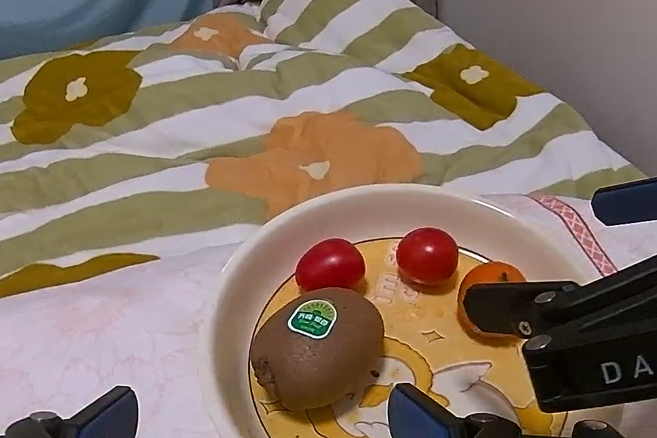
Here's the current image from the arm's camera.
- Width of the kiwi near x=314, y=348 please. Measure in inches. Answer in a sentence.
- A grasp on the kiwi near x=314, y=348 requires a jaw opening of about 2.3in.
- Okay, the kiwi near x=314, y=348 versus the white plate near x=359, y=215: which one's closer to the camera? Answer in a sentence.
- Between the kiwi near x=314, y=348 and the white plate near x=359, y=215, the one that comes first in depth is the kiwi.
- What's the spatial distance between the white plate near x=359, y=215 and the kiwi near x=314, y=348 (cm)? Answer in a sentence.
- The estimated distance from the kiwi near x=314, y=348 to the white plate near x=359, y=215 is 10.7cm.
